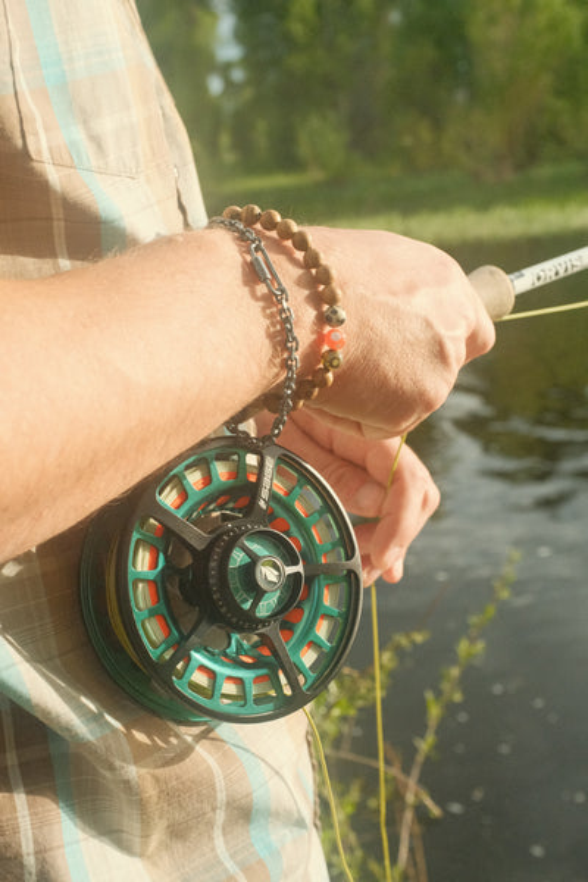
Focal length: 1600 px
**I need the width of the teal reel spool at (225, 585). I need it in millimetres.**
101

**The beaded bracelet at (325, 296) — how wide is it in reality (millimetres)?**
62

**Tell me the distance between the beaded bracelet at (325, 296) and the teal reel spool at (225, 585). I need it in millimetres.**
105

